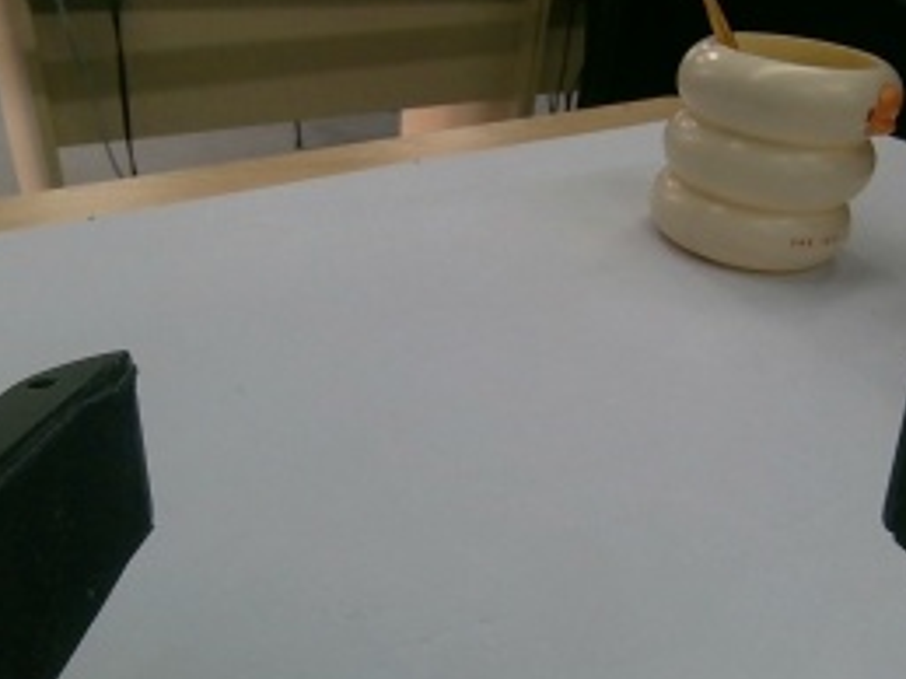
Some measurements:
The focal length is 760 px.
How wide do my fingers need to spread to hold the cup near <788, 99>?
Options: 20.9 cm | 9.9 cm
9.9 cm

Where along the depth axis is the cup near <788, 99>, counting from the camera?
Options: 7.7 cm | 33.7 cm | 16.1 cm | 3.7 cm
33.7 cm

